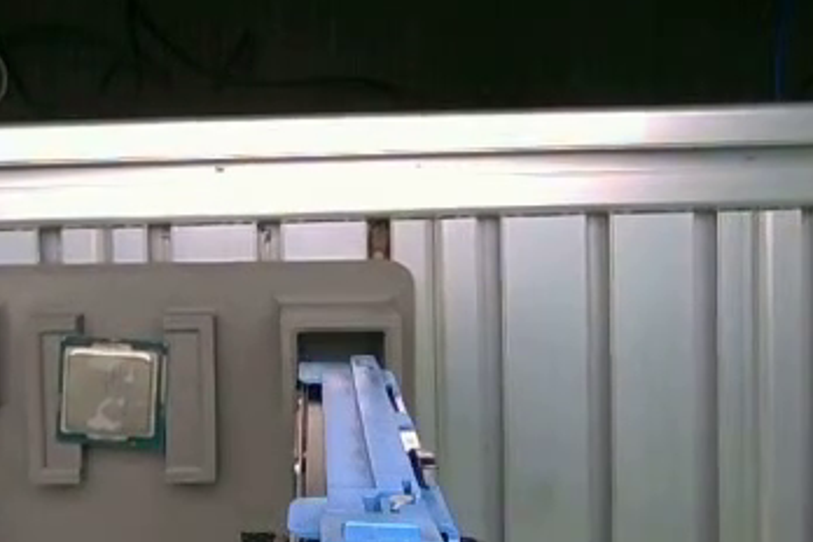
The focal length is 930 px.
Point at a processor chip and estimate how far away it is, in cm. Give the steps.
Location: (113, 393)
Edge pixels: (56, 389), (161, 392)
Apparent size = sqrt((161 - 56)**2 + (392 - 389)**2) = 105 px
Real size ~ 3.6 cm
Depth = focal length * real size / apparent size = 930 * 3.6 / 105 = 31.9 cm
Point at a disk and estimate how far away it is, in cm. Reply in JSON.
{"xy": [367, 533], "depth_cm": 13.3}
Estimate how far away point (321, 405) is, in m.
0.221
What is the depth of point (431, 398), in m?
0.339
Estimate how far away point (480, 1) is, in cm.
117.2
